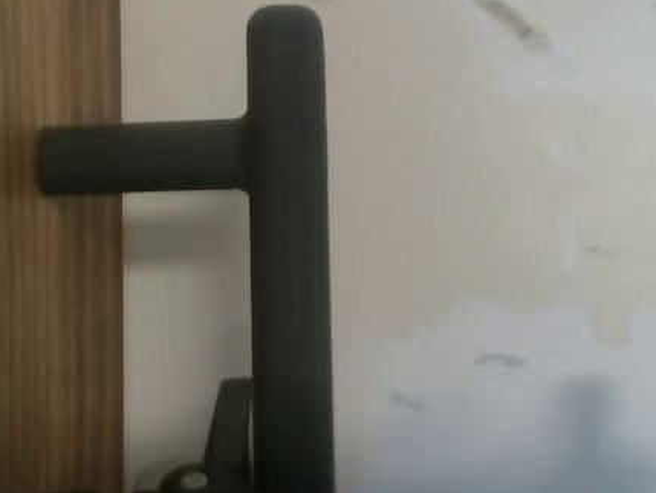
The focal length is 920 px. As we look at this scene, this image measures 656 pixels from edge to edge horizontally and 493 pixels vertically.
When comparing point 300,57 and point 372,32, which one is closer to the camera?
point 300,57

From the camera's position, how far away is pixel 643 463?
0.23m

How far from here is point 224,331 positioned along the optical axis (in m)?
0.24

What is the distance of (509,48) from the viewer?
24.1cm

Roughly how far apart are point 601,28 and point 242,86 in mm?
94

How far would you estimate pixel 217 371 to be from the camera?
0.788ft

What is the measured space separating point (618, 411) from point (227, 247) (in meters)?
0.11

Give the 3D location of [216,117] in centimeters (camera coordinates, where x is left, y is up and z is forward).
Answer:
(3.0, 3.5, 24.7)

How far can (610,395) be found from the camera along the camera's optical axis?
231 mm

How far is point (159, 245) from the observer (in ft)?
0.80

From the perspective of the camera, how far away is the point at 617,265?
23.4cm

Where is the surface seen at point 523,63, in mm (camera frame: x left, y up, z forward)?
(-50, 47, 241)

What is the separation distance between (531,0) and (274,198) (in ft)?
0.38

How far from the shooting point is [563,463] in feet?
0.76

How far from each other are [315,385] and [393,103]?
10.5 centimetres

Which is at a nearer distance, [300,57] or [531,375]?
[300,57]

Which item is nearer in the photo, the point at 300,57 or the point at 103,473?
the point at 300,57

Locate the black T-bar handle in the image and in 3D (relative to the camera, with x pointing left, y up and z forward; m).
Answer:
(288, 254), at (0.007, -0.001, 0.160)
